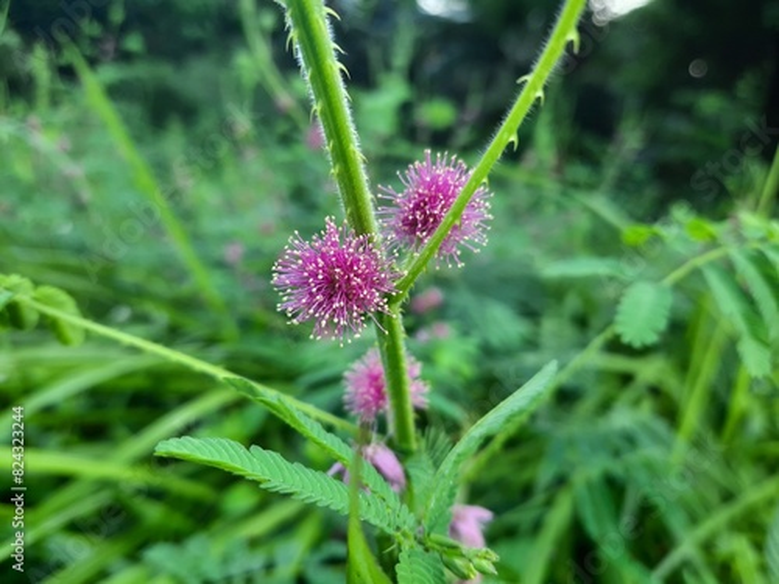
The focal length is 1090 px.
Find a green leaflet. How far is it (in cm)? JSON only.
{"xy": [279, 477], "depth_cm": 11.9}
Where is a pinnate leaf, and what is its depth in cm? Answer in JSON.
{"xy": [644, 313], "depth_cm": 17.3}
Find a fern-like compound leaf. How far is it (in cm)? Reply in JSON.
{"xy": [326, 446], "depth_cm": 12.5}
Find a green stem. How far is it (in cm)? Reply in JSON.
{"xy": [179, 358], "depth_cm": 14.5}
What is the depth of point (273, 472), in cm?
12.0
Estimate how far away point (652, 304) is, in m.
0.18
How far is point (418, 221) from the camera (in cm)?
13.6
